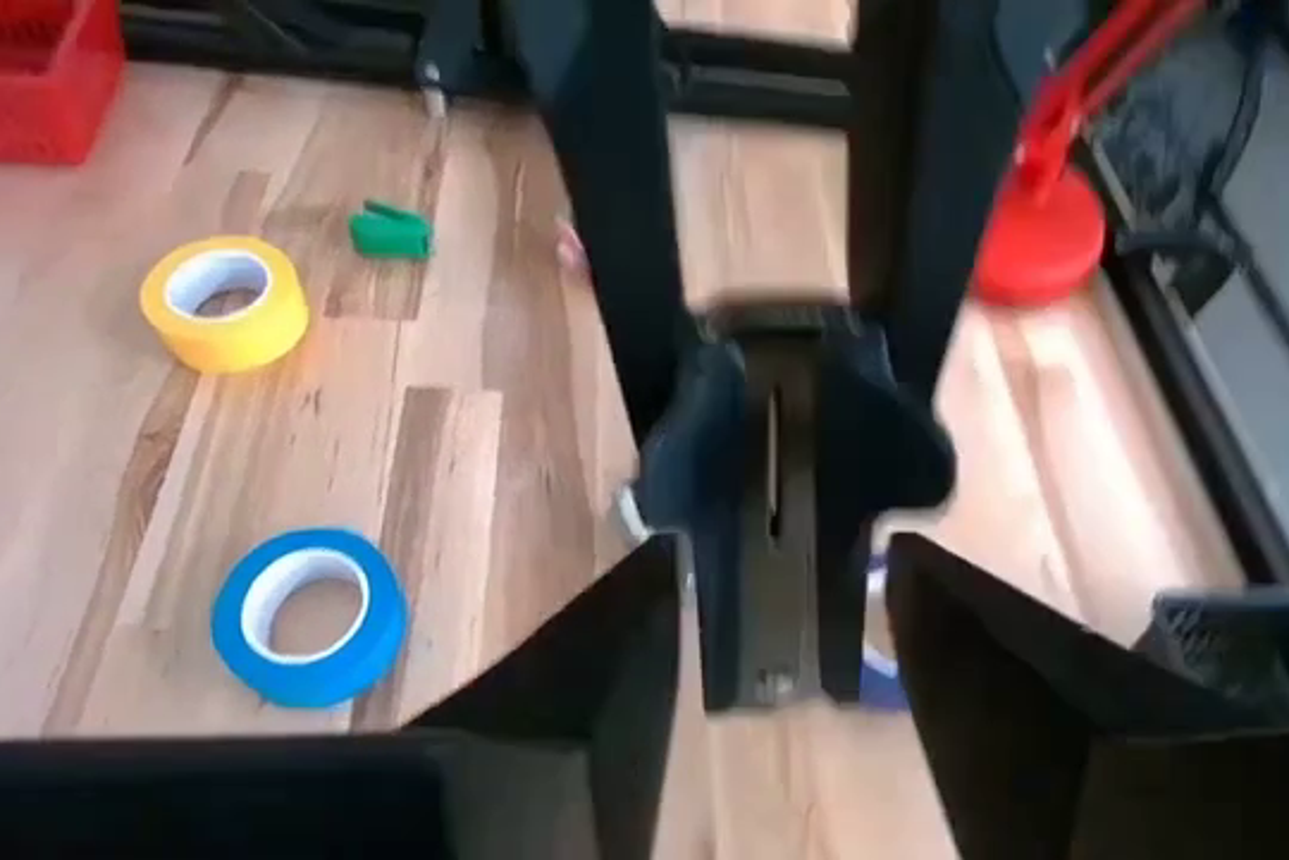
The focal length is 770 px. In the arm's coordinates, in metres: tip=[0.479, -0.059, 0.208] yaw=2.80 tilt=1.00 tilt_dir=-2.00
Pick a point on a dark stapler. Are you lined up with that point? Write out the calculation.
Dark stapler: at (774, 555)
Spot straight below the gripper: (798, 560)
Gap right in the picture ≈ -0.007 m
Gap up in the picture ≈ -0.007 m
Picture right, in the arm's axes = (cos(yaw), sin(yaw)) = (cos(2.80), sin(2.80)) = (-0.942, 0.335)
Picture up, in the arm's axes = (-sin(yaw), cos(yaw)) = (-0.335, -0.942)
Move = gap right · picture right + gap up · picture up = -0.007 · (-0.942, 0.335) + (-0.007) · (-0.335, -0.942) = (0.009, 0.004) m
Target = tip + move = (0.479, -0.059) + (0.009, 0.004) = (0.488, -0.055) m
Distance to move = √(0.009² + 0.004²) = 0.010 m
Lined up (within 0.02 m)? 0.010 < 0.02, so yes
